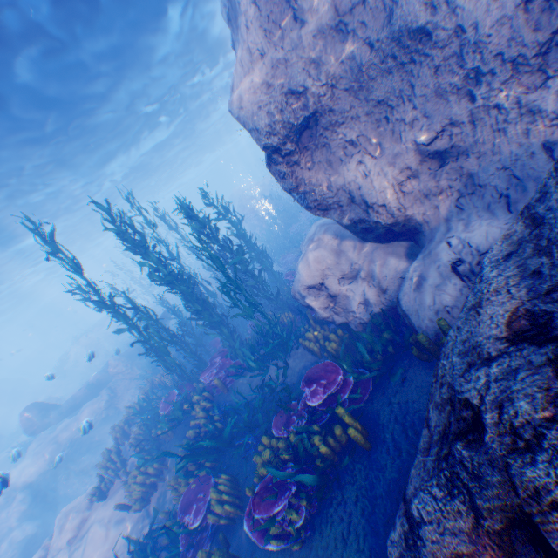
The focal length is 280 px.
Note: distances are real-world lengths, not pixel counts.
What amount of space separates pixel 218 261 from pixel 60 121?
1135 cm

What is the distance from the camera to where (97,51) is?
10.7m

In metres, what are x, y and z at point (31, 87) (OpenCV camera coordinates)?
(-8.92, -6.91, 10.07)

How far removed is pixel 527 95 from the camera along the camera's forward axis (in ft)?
14.5

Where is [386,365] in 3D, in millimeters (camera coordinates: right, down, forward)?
(2296, 1850, 5949)

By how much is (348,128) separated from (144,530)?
12.4 meters

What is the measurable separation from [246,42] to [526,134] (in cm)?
593

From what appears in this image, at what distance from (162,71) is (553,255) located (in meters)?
19.0

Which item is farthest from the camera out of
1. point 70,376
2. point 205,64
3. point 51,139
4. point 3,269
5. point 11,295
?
point 11,295

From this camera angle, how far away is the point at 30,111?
434 inches

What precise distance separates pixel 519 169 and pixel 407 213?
5.93ft

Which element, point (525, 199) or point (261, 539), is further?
point (261, 539)

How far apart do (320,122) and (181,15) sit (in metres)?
11.5

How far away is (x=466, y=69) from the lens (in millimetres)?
4746

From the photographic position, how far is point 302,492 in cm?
469

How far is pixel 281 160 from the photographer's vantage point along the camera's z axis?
6.47 metres

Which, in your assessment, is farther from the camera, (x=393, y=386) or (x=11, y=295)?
(x=11, y=295)

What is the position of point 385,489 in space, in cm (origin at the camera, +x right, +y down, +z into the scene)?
(158, 311, 412)

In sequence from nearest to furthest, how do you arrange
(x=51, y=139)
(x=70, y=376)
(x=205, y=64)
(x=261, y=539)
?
1. (x=261, y=539)
2. (x=51, y=139)
3. (x=205, y=64)
4. (x=70, y=376)

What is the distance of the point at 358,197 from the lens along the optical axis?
615cm

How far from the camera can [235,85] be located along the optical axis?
6.60 meters

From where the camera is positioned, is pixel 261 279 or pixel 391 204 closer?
pixel 391 204

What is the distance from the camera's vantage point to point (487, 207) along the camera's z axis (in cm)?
514
